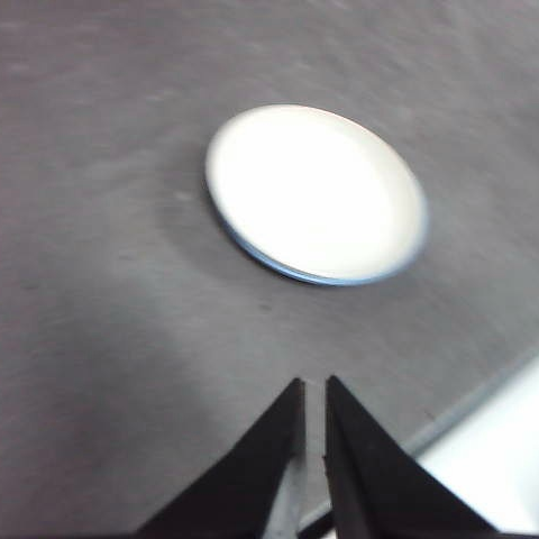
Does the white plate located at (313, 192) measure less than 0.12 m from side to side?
No

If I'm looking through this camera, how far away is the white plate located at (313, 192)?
Around 49.6 cm.

